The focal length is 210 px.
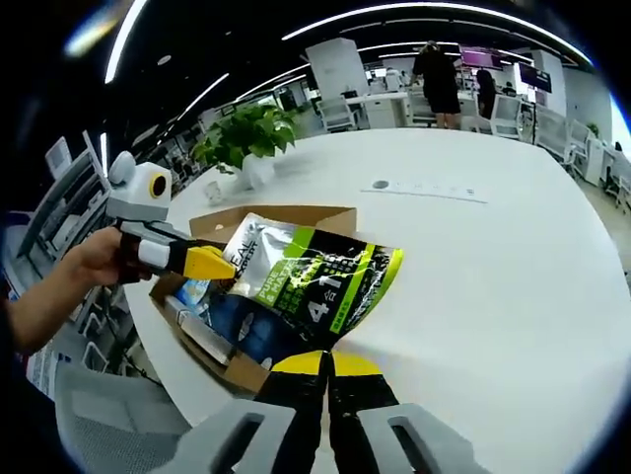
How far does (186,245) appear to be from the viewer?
16.1 cm

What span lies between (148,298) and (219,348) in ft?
1.529

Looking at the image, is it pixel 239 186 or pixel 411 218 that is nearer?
pixel 411 218

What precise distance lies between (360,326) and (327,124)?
3321mm

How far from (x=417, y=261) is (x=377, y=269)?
0.574ft

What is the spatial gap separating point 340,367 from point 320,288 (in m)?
0.069

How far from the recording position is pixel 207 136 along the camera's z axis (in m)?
0.510

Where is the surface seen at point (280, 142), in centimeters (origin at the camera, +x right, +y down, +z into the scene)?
(-15.1, -38.1, 62.9)

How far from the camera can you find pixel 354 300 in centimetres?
13.5

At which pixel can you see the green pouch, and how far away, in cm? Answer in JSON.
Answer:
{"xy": [315, 286], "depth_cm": 15.0}

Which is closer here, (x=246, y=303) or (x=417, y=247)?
(x=246, y=303)

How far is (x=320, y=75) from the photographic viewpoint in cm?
377.6

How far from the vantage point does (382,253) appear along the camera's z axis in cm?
14.9

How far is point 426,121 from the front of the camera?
2203mm

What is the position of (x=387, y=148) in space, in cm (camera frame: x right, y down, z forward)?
(22.0, -36.7, 63.6)

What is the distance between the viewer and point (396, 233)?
33.9 centimetres

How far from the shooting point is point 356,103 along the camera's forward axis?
2571 mm

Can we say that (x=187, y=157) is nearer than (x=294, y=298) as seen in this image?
No
